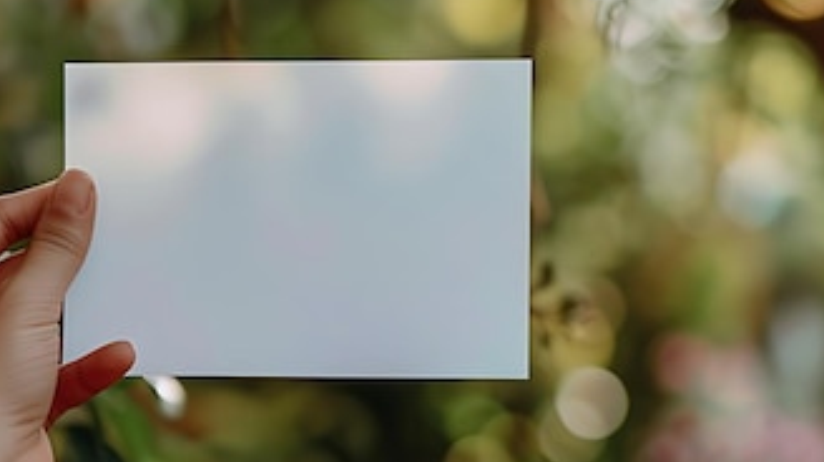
Determine whether the white paper is wider than 27cm.
Nope

